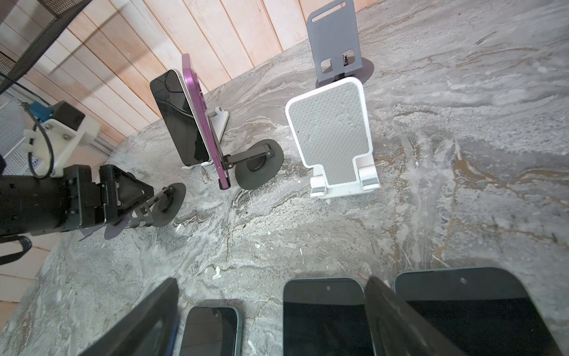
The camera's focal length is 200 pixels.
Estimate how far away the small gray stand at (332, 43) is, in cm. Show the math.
Physical size ≈ 5.9 cm
Edge pixels: (311, 47), (358, 40)
Size in pixels = √((358 - 311)² + (47 - 40)²) = 48 px
Depth = focal length × physical size / size in pixels = 200 × 5.9 / 48 = 24.6 cm
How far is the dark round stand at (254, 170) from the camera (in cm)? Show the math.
Physical size ≈ 8.3 cm
Edge pixels: (240, 187), (277, 143)
Size in pixels = √((277 - 240)² + (187 - 143)²) = 57 px
Depth = focal length × physical size / size in pixels = 200 × 8.3 / 57 = 29.1 cm
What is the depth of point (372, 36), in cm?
33.1
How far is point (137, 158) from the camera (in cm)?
55.5
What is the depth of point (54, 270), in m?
0.454
